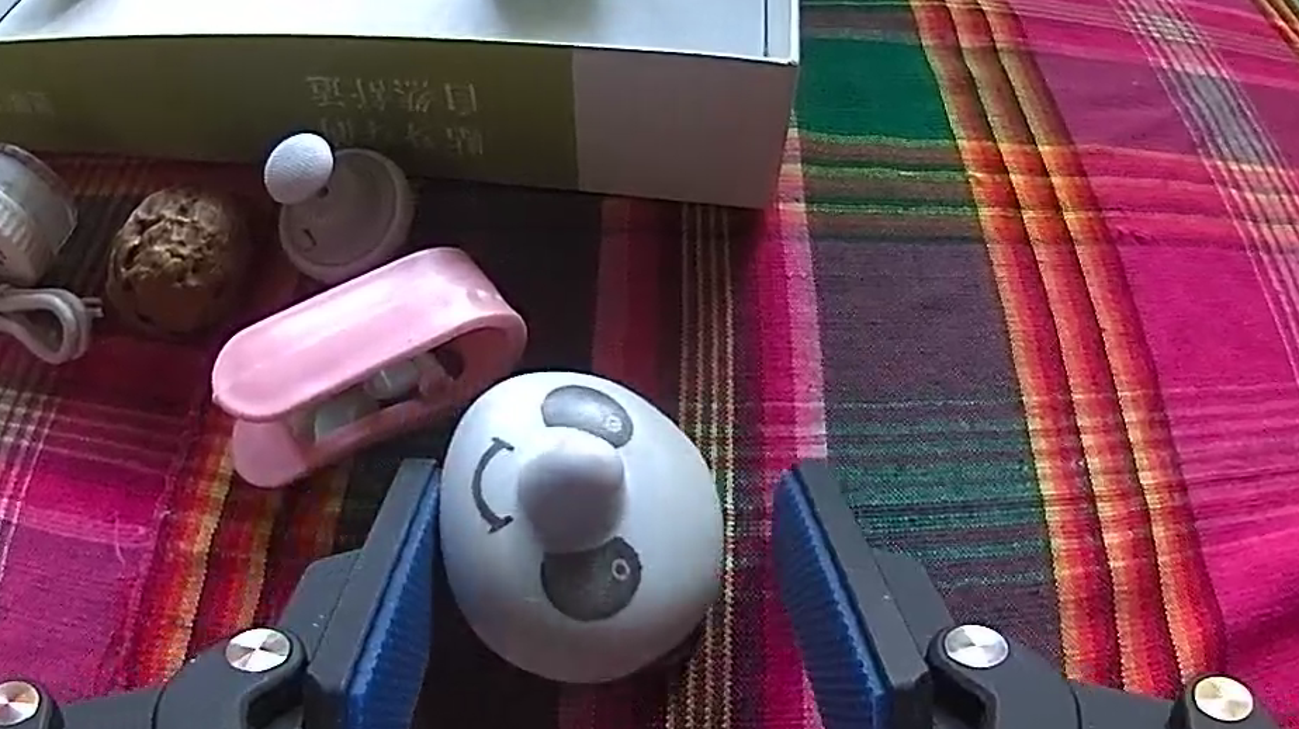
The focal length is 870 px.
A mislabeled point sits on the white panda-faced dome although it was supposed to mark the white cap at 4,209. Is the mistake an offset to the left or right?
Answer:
right
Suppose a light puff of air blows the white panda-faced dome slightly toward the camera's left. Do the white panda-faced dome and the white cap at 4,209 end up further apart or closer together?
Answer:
closer together
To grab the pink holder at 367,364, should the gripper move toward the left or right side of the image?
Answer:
left
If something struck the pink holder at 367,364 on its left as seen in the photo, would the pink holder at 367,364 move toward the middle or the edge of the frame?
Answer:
the middle
